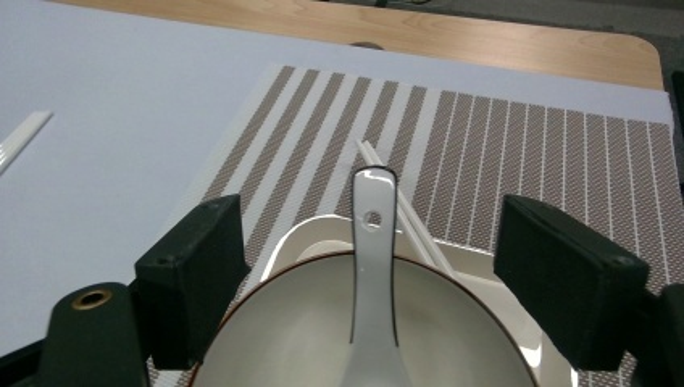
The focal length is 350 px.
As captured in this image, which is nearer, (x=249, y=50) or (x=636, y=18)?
(x=249, y=50)

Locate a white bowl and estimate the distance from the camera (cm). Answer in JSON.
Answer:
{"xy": [283, 331], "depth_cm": 13.8}

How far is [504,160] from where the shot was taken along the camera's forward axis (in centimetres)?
23.3

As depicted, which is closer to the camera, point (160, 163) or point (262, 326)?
point (262, 326)

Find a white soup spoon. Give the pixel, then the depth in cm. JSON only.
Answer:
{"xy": [371, 242], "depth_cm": 12.9}

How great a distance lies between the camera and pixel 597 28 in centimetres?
131.2

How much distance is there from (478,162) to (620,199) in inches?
3.35

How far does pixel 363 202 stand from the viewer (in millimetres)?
131

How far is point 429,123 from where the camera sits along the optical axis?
10.05 inches

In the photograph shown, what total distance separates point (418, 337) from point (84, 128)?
306mm

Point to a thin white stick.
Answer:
[400, 212]

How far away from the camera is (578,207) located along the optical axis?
0.21 meters

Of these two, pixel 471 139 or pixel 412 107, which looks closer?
pixel 471 139

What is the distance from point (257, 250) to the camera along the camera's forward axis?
0.21m

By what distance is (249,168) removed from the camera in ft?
0.82

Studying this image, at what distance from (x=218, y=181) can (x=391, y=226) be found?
0.16m

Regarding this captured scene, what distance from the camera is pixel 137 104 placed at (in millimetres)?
298

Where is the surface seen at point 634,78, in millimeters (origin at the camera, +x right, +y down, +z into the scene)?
(243, -95, 288)

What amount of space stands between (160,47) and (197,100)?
0.316 ft

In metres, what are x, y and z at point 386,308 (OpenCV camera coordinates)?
(0.017, 0.043, 0.131)
